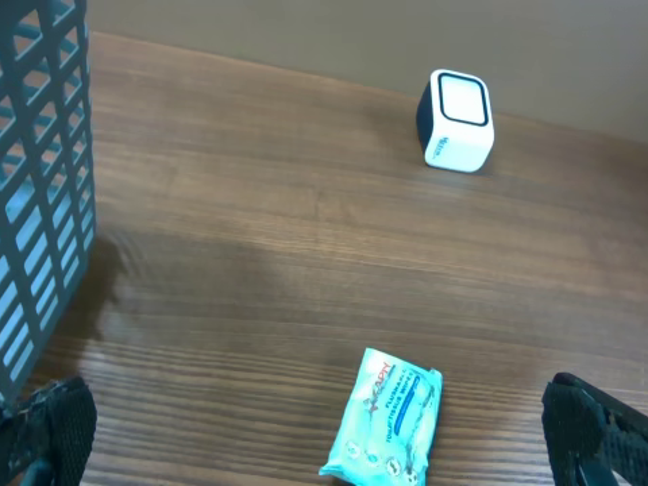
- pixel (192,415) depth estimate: 0.326m.
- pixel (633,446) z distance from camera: 0.069m.
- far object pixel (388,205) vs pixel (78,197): Pixel (388,205).
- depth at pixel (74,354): 0.335m.
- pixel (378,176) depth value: 0.568m.
